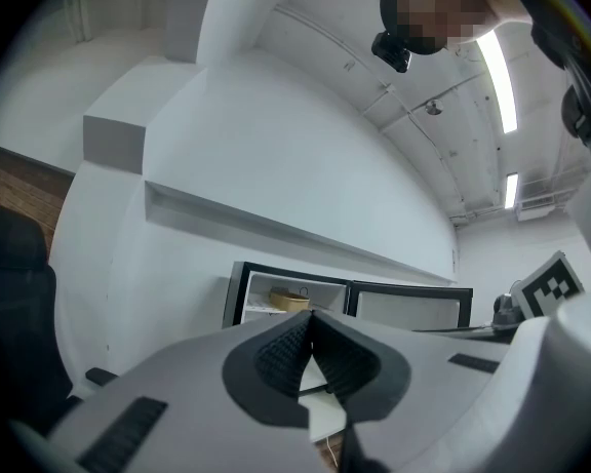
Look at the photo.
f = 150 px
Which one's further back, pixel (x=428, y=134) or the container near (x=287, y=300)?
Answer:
Pixel (x=428, y=134).
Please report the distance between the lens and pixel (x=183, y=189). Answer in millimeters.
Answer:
597 millimeters.
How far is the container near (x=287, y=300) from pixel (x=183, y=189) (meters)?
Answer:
0.642 meters.
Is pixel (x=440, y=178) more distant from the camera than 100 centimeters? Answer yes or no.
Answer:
Yes.
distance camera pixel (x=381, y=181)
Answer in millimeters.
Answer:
1355 millimeters.
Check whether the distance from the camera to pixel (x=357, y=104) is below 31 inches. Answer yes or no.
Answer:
No.
